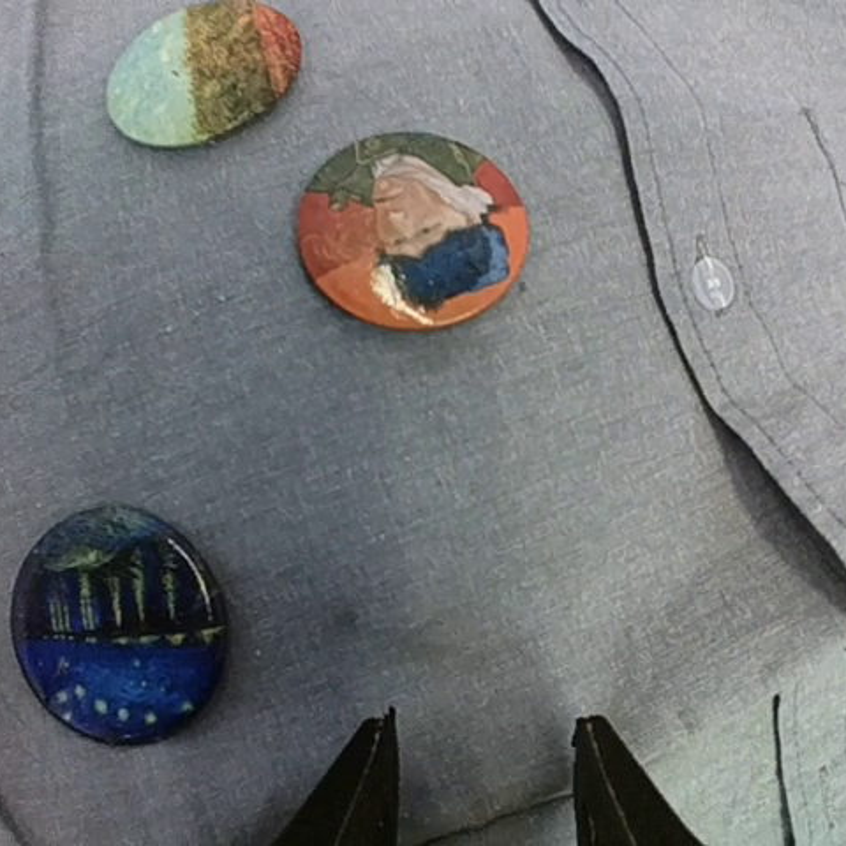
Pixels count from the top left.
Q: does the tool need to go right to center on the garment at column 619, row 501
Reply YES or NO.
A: YES.
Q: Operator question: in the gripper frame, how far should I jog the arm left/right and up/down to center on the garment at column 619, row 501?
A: Right: 0.026 m, up: 0.028 m.
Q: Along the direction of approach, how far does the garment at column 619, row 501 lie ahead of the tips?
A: 0.035 m.
